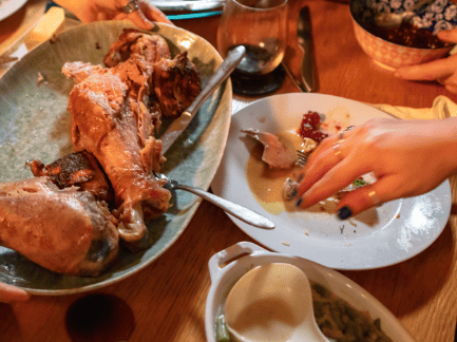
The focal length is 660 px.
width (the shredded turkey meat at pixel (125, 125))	0.127 m.
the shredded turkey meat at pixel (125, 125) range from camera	0.647 m.
